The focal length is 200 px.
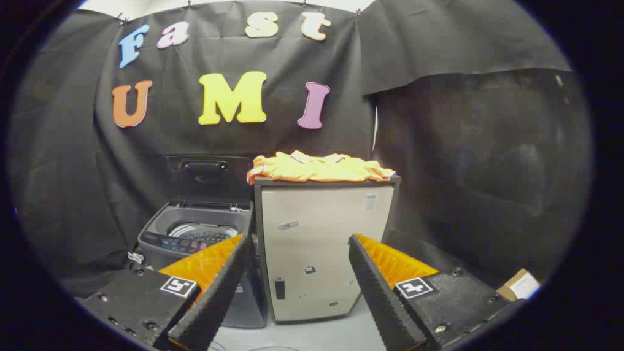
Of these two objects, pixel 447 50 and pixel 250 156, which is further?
pixel 250 156

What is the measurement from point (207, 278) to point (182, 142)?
105.1cm

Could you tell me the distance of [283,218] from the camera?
1.587 feet

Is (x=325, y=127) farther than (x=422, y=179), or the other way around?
(x=325, y=127)

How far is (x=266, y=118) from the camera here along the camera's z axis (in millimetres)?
968

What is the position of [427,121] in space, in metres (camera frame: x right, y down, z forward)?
(0.485, -0.247, 0.692)

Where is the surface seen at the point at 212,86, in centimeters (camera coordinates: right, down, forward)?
(-51.7, -52.1, 83.5)

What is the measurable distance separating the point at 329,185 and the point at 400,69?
71.7 cm

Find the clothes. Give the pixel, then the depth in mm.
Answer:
[319, 167], 547 mm

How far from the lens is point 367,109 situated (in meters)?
1.041

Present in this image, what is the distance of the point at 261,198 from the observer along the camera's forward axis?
45.8 centimetres

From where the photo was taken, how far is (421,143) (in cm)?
75.0

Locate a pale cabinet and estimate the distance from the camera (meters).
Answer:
(322, 250), 0.539 meters

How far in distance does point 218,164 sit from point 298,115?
0.542 metres

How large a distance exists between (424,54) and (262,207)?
858 millimetres

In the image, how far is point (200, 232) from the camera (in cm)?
66.1

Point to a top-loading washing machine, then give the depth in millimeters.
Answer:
(193, 232), 652 millimeters

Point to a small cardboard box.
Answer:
(518,284)

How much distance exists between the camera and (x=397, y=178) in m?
0.504

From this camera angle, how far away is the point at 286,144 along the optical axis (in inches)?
40.80
